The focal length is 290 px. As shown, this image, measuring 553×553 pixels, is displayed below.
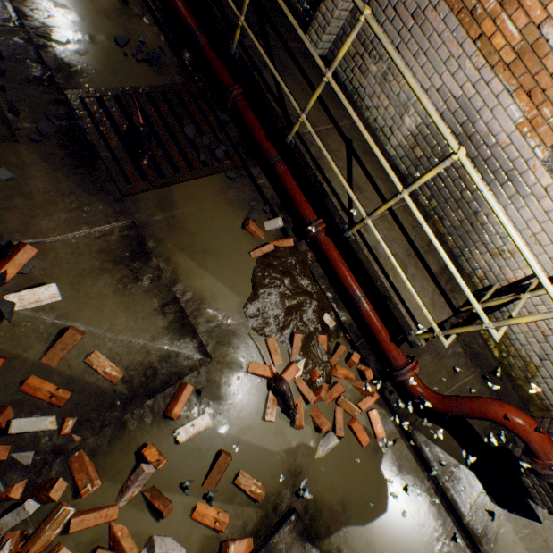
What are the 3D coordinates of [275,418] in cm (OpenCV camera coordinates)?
(-1, 154, 309)

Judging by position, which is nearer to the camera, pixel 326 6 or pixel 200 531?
pixel 200 531

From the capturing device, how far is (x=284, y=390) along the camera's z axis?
2.97 meters

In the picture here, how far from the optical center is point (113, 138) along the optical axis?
131 inches

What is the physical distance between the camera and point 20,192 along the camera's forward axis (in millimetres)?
2579

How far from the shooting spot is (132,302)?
8.99ft

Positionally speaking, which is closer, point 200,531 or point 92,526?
point 92,526

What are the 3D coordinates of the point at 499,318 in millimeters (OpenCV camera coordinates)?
(2840, 536, 3603)

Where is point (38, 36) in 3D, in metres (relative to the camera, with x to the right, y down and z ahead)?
(-2.78, -2.81, 3.38)

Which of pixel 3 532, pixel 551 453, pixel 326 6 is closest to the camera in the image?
pixel 3 532

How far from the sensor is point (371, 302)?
3485mm

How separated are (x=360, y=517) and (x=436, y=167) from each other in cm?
361

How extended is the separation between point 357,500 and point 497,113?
14.2ft

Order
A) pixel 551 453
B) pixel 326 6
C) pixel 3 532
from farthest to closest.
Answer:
pixel 326 6, pixel 551 453, pixel 3 532

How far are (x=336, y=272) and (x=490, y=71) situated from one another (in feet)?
8.06

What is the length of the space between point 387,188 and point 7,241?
386cm

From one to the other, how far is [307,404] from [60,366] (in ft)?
7.98

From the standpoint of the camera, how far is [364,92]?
3760 millimetres

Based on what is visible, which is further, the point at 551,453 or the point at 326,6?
the point at 326,6

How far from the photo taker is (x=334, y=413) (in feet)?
11.1

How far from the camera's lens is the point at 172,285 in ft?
10.1

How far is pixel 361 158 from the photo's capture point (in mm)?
3562

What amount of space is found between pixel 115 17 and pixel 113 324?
4254 mm
